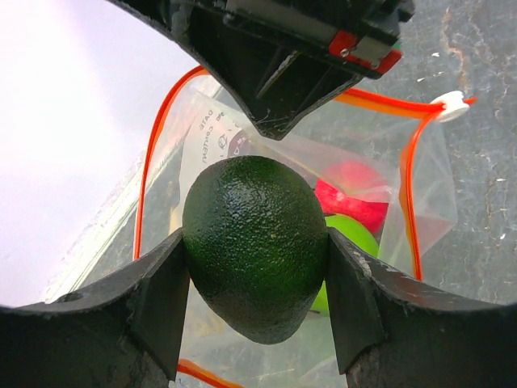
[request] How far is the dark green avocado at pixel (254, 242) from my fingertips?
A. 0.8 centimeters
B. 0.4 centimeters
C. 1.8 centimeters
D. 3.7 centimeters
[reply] D. 3.7 centimeters
